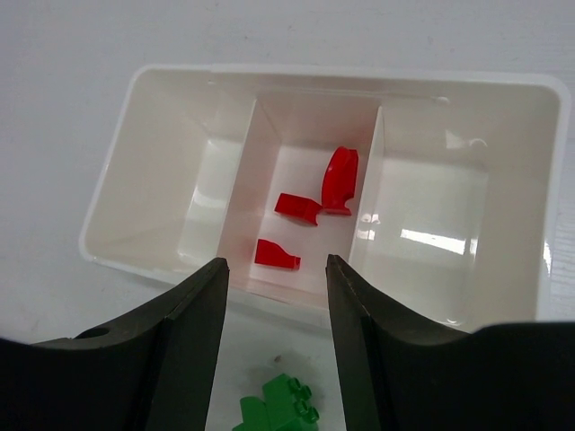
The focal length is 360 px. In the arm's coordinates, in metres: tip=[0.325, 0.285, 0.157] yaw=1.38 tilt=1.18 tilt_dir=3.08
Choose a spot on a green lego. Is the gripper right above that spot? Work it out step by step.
Green lego: pixel (286, 410)
Going straight down, the gripper lands at: (332, 290)
Offset right in the picture ≈ -0.027 m
Offset up in the picture ≈ -0.077 m
Picture right, in the arm's axes = (cos(yaw), sin(yaw)) = (cos(1.38), sin(1.38)) = (0.190, 0.982)
Picture up, in the arm's axes = (-sin(yaw), cos(yaw)) = (-0.982, 0.190)
Move = offset right * picture right + offset up * picture up = -0.027 * (0.190, 0.982) + (-0.077) * (-0.982, 0.190) = (0.070, -0.041) m
New position = tip + move = (0.325, 0.285) + (0.070, -0.041) = (0.395, 0.244) m
Length of the move = sqrt(0.070^2 + (-0.041)^2) = 0.081 m
Lined up (within 0.02 m)? 0.081 >= 0.02, so no
